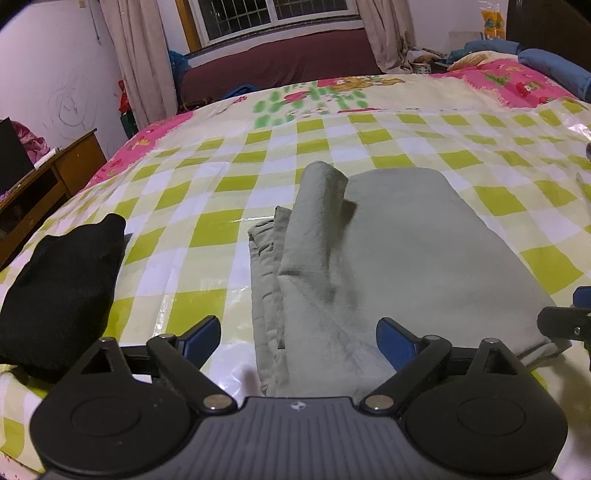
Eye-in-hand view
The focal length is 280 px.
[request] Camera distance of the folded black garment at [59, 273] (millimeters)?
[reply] 252mm.
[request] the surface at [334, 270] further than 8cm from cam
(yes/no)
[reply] Yes.
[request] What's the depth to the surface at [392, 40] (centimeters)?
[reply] 146.1cm.
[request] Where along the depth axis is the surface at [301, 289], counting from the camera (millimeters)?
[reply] 168mm.
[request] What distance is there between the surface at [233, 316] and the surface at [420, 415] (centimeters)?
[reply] 17.9cm.
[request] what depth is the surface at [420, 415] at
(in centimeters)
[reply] 5.0cm.
